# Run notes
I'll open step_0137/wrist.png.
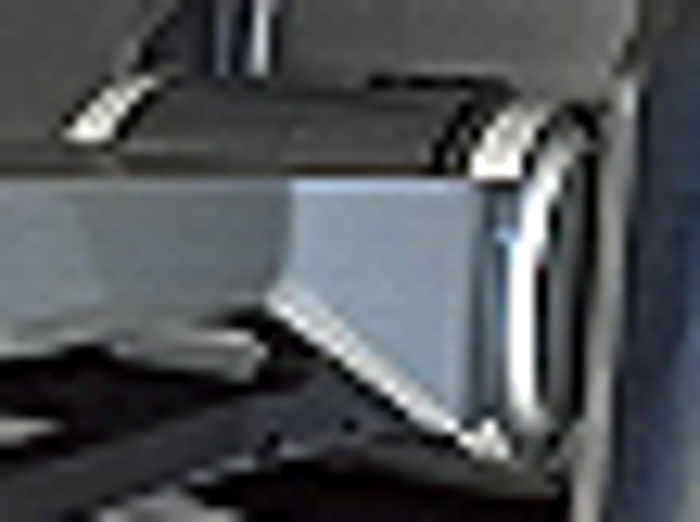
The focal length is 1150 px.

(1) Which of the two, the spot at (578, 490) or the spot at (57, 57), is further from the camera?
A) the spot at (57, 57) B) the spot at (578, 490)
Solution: A)
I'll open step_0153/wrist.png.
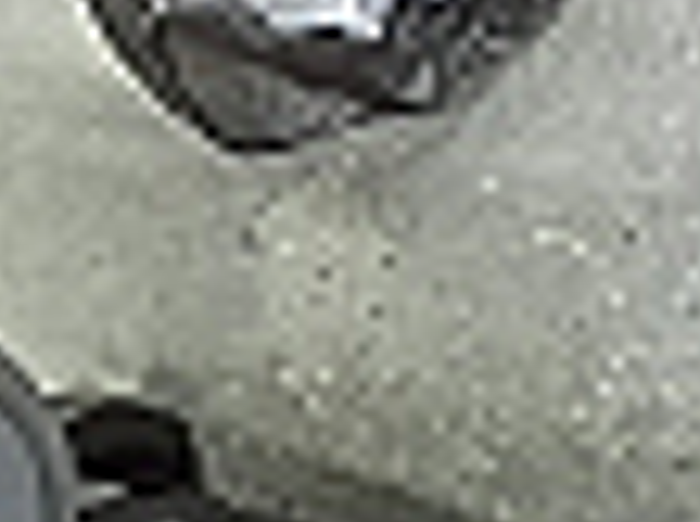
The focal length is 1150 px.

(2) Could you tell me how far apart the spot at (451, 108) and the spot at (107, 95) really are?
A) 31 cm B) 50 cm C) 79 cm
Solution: A)
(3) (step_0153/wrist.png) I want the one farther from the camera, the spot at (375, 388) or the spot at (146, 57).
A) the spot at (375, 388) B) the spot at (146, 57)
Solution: A)
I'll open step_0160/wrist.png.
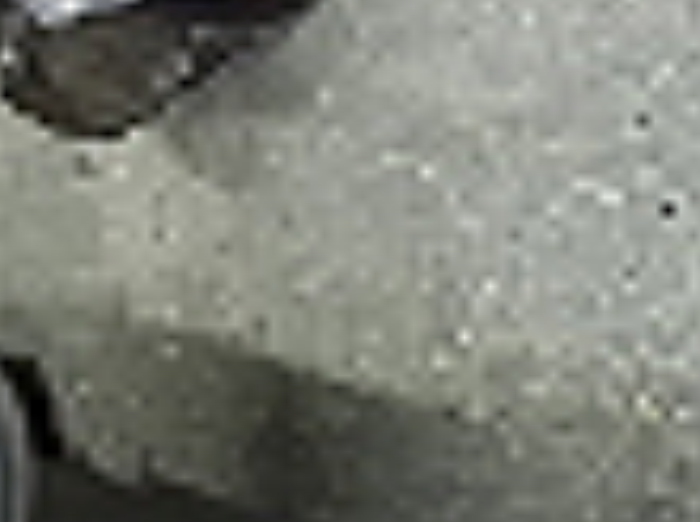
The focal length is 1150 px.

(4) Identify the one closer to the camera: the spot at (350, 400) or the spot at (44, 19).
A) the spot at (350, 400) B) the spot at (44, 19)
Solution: B)
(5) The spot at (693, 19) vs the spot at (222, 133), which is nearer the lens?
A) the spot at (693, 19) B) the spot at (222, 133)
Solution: A)
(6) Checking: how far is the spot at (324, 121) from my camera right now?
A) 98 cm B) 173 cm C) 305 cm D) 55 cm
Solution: D)
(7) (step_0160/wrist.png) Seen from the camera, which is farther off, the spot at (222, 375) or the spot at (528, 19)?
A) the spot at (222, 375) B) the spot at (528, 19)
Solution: A)
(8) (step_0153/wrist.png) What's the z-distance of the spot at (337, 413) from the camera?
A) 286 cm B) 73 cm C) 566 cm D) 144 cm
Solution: B)
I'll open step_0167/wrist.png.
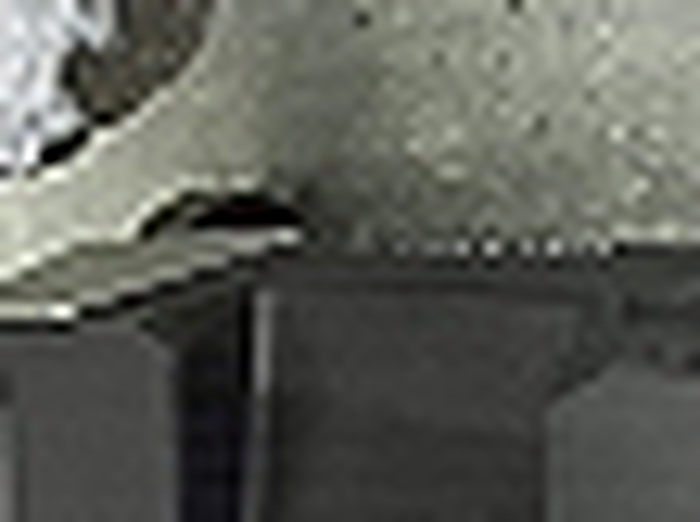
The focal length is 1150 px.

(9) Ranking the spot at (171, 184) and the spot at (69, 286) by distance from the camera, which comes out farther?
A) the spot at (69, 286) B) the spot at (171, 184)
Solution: B)
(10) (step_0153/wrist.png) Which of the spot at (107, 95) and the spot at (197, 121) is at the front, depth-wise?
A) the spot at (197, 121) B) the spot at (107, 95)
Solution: A)
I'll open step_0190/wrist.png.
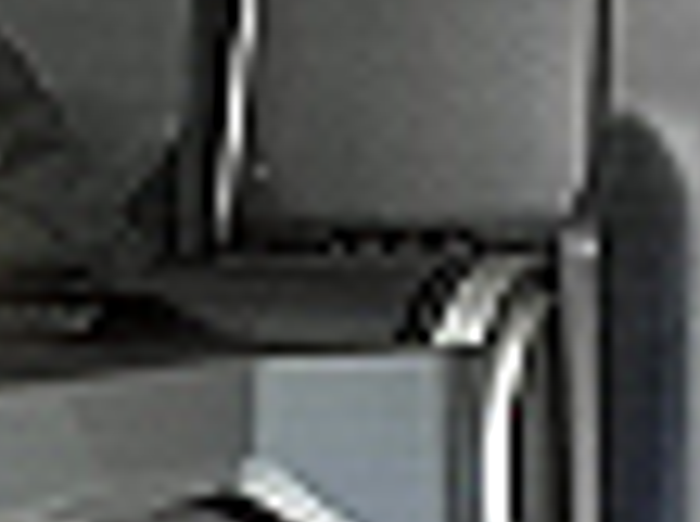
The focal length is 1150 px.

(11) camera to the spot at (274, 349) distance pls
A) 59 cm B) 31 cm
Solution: B)
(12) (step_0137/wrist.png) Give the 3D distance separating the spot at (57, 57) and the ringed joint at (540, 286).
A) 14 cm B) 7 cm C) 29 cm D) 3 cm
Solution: C)
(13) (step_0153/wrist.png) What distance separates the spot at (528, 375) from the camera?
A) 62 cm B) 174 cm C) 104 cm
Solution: A)
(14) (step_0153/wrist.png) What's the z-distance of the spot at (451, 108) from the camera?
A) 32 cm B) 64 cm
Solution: B)
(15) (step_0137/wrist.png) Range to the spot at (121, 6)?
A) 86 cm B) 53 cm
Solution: B)
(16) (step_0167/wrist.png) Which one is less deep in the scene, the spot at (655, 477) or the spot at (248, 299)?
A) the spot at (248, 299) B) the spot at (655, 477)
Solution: B)
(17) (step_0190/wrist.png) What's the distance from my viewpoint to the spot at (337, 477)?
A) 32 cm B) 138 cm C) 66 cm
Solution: A)
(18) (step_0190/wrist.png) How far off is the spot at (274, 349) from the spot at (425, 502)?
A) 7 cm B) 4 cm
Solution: A)
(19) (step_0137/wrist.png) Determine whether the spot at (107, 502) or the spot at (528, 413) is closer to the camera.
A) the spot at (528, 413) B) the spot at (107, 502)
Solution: B)
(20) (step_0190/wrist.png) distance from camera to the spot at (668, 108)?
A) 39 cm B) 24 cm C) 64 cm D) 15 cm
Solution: A)
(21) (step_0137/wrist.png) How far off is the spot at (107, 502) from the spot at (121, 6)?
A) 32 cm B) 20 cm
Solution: A)
